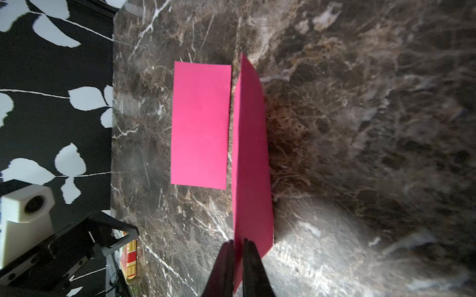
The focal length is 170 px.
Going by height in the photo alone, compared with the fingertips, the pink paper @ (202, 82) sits higher.
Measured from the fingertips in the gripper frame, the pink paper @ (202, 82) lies 36mm to the left, 72mm up and 121mm forward.
